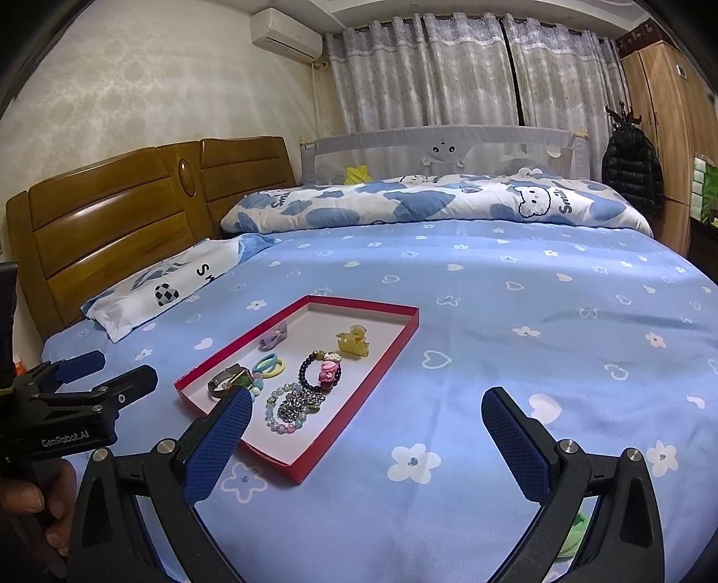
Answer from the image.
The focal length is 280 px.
Q1. distance the shallow red tray near 382,359 and point 202,333
A1. 35.6 centimetres

Q2. What distance separates point 183,398 from point 200,220?
A2. 109.6 centimetres

Q3. Which is nearer to the camera, would you say: the shallow red tray near 382,359 or point 200,220?
A3. the shallow red tray near 382,359

Q4. how far away is point 183,398 from the camera in this shot
A4. 26.9 centimetres

